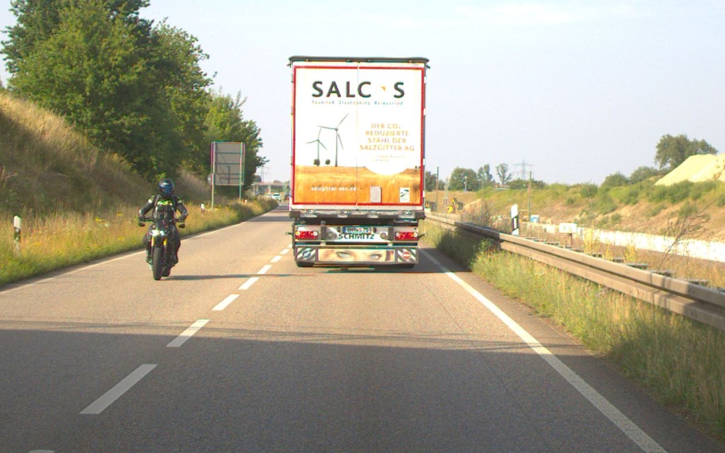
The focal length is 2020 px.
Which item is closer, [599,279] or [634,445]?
[634,445]

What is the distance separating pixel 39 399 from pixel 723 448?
526cm

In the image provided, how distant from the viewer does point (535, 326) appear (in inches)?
912

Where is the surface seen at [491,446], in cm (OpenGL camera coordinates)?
(79, -134, -1233)

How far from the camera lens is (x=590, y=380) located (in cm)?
1655

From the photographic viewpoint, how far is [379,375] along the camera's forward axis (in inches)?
661

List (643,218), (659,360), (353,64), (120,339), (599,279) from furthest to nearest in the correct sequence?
1. (353,64)
2. (599,279)
3. (643,218)
4. (120,339)
5. (659,360)

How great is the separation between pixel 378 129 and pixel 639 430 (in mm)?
24195

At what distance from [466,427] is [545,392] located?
236 cm

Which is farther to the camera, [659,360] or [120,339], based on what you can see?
[120,339]

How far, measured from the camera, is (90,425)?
518 inches

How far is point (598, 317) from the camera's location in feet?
67.6

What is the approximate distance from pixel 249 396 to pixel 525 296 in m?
14.4

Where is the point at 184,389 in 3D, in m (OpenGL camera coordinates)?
(-1.37, -1.25, -15.61)

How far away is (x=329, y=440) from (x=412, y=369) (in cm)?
515

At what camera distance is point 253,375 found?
55.7 ft

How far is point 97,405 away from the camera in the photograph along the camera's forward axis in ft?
47.2

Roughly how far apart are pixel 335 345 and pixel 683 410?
649 cm

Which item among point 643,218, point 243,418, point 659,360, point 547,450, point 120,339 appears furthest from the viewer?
point 643,218

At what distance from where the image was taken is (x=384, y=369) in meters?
17.5

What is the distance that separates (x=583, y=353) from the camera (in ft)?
63.7

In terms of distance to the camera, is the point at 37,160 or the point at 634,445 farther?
the point at 37,160

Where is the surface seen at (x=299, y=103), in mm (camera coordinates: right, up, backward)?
(-1146, 2239, -36965)
